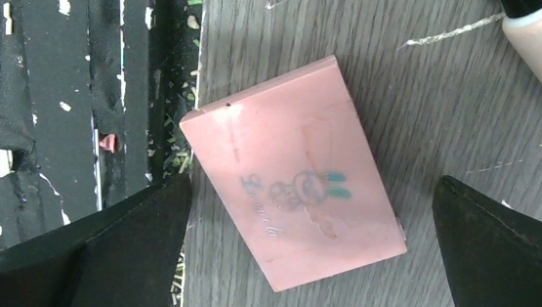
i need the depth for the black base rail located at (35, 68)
Looks like 138 mm.
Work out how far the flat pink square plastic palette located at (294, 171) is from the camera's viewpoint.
Approximately 135 mm.
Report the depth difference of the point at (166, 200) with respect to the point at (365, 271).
Estimated -34 mm.
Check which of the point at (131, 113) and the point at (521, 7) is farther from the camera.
The point at (131, 113) is farther.
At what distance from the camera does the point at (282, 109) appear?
Maybe 126 mm.
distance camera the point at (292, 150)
131 mm, roughly.
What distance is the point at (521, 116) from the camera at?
Roughly 131 mm.
